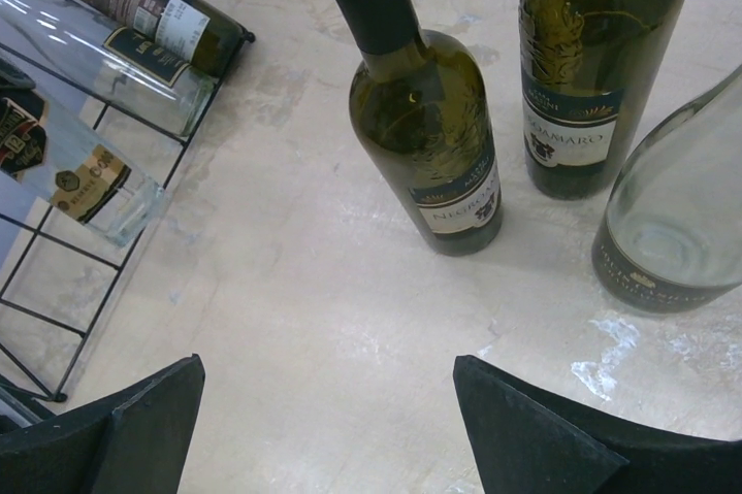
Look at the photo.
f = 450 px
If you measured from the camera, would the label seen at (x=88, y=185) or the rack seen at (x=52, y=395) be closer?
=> the label
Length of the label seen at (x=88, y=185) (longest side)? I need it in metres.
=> 0.068 m
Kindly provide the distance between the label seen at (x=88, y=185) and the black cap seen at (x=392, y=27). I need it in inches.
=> 12.6 in
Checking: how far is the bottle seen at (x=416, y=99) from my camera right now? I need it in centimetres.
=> 21.4 cm
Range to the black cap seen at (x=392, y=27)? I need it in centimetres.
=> 18.4 cm
